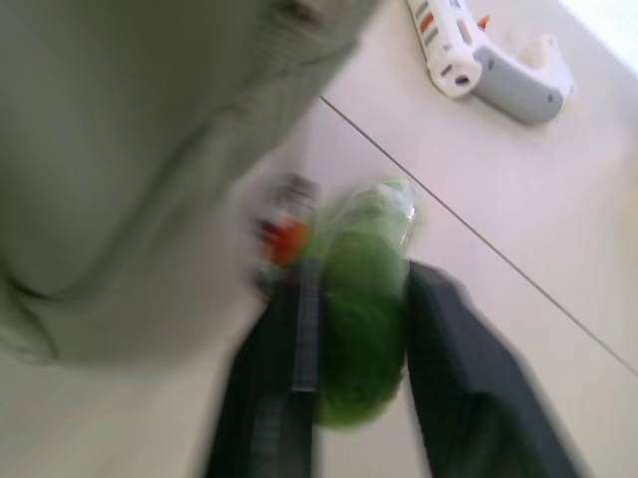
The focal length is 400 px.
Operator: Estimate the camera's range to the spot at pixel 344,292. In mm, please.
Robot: It's about 83 mm away.
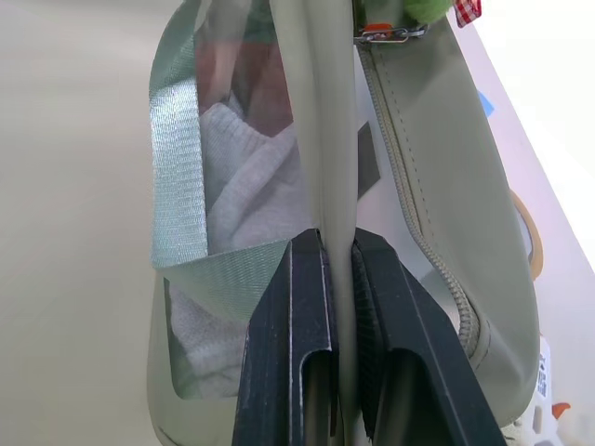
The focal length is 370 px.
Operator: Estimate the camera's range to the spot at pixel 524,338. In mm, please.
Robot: It's about 98 mm away.
